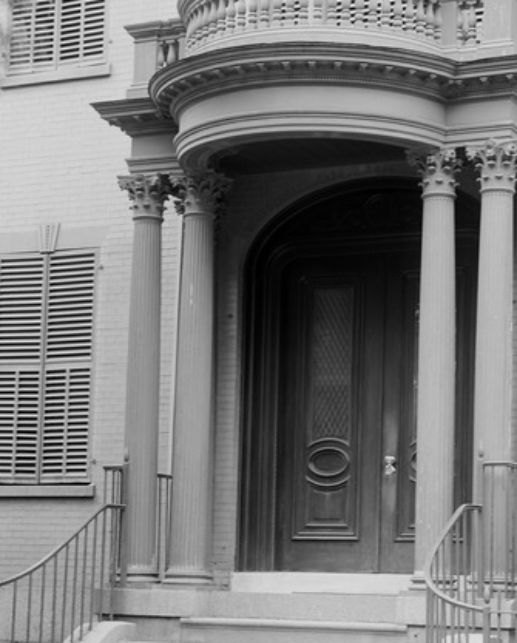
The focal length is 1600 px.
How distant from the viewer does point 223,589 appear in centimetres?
1308

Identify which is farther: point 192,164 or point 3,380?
point 3,380

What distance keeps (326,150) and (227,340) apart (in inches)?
79.6

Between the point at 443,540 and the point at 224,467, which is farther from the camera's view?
the point at 224,467

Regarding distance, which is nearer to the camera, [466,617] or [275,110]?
[466,617]

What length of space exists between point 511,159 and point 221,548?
4.47 metres

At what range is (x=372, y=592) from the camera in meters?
12.7

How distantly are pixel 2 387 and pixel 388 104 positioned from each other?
18.0 ft

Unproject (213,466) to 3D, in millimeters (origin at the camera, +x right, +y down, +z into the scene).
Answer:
(-395, 1287, 14335)

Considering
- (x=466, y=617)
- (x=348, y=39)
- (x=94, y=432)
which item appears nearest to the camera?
(x=466, y=617)

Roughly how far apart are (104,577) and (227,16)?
4.63 m

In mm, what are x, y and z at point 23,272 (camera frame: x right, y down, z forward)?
(-2303, -488, 15897)

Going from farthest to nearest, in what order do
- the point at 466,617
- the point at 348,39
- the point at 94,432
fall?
the point at 94,432
the point at 348,39
the point at 466,617

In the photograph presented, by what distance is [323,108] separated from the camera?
12187mm

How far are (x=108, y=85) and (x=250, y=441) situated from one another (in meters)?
3.87

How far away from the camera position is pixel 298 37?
12.2 meters

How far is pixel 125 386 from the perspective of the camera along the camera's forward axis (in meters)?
14.9

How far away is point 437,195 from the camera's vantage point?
12453 mm

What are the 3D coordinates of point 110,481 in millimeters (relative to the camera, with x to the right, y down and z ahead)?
(-1357, 1472, 14873)

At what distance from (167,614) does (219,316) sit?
3.08 m

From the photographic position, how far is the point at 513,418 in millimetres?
13002

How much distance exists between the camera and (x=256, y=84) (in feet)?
40.5

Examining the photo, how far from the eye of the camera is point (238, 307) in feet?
47.7
